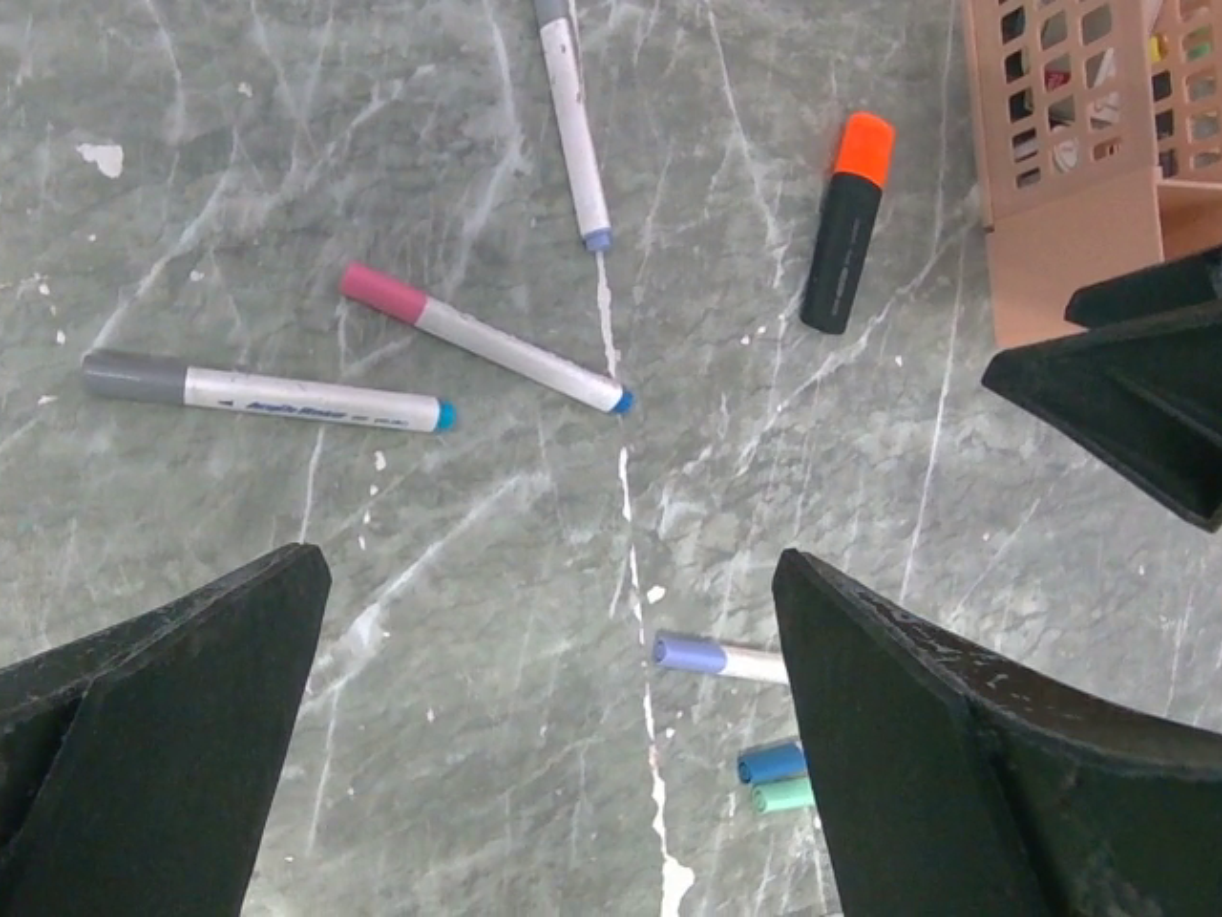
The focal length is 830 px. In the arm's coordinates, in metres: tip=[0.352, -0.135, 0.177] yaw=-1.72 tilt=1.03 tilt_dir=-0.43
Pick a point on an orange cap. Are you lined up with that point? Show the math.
Orange cap: at (871, 134)
Going straight down, the gripper lands at: (371, 542)
Offset right in the picture ≈ 0.225 m
Offset up in the picture ≈ 0.195 m
Picture right, in the arm's axes = (cos(yaw), sin(yaw)) = (cos(-1.72), sin(-1.72)) = (-0.149, -0.989)
Picture up, in the arm's axes = (-sin(yaw), cos(yaw)) = (0.989, -0.149)
Move = offset right × picture right + offset up × picture up = 0.225 × (-0.149, -0.989) + 0.195 × (0.989, -0.149) = (0.159, -0.252) m
Target = tip + move = (0.352, -0.135) + (0.159, -0.252) = (0.511, -0.387) m
Distance to move = √(0.159² + (-0.252)²) = 0.298 m
Lined up (within 0.02 m)? 0.298 ≥ 0.02, so no
